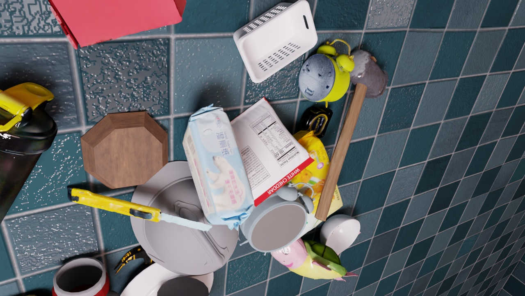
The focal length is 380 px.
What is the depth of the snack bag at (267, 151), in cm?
65.1
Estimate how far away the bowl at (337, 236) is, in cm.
96.9
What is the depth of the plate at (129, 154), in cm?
56.6
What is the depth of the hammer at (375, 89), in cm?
71.0
